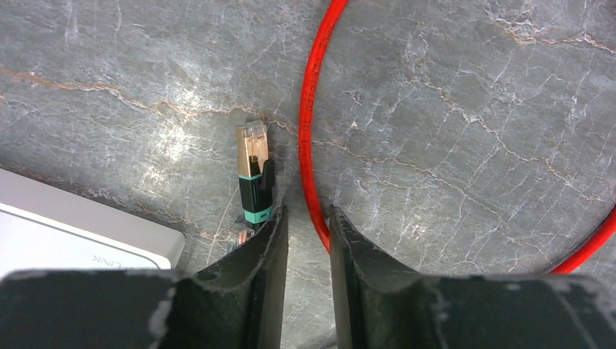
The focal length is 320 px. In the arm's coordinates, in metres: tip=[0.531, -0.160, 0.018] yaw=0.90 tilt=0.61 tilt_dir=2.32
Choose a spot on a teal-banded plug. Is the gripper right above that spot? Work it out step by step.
Teal-banded plug: pixel (255, 163)
Where the gripper would land: (308, 212)
Error right in the picture ≈ -0.024 m
Error up in the picture ≈ 0.027 m
Picture right, in the arm's axes = (cos(yaw), sin(yaw)) = (cos(0.90), sin(0.90)) = (0.622, 0.783)
Picture up, in the arm's axes = (-sin(yaw), cos(yaw)) = (-0.783, 0.622)
Move = error right * picture right + error up * picture up = -0.024 * (0.622, 0.783) + 0.027 * (-0.783, 0.622) = (-0.036, -0.002) m
Target = tip + move = (0.531, -0.160) + (-0.036, -0.002) = (0.495, -0.162) m
Length of the move = sqrt((-0.036)^2 + (-0.002)^2) = 0.036 m
Lined up (within 0.02 m)? 0.036 >= 0.02, so no
